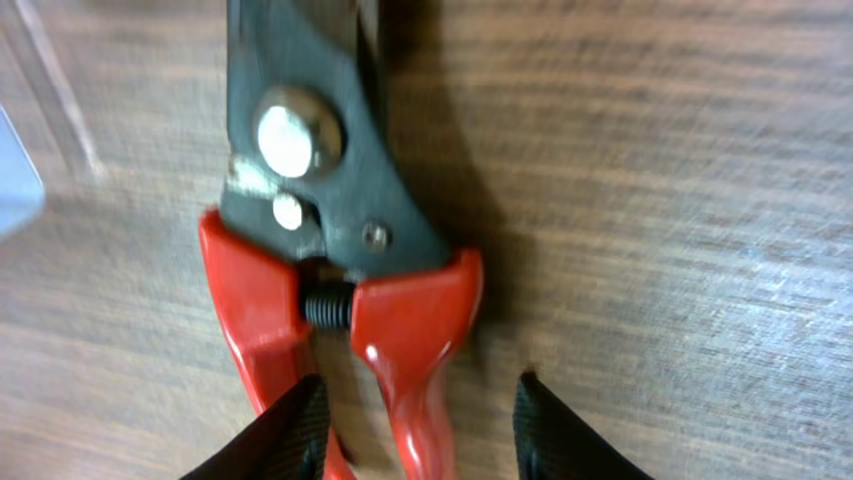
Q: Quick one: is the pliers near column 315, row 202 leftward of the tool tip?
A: Yep
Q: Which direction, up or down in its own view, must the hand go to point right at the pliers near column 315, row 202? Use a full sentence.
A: In my own camera frame, to point at the pliers near column 315, row 202 I have to go up.
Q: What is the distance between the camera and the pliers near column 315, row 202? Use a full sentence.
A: The camera sees the pliers near column 315, row 202 at a depth of 71 mm.
